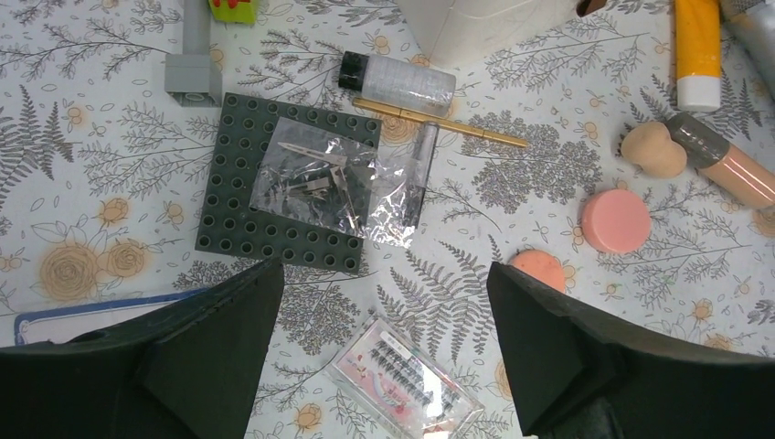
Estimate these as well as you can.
Which way, left or right, is the correct direction to pan the camera to centre the dark-grey baseplate?
=> Left.
Counting pixel columns from the left edge, does the dark-grey baseplate sit in a higher-numbered column than the pink disc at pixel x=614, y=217?
=> No.
To tow the pink disc closer to the centre of the photo, which side of it should the rope be tied to, left or right?
=> Left.
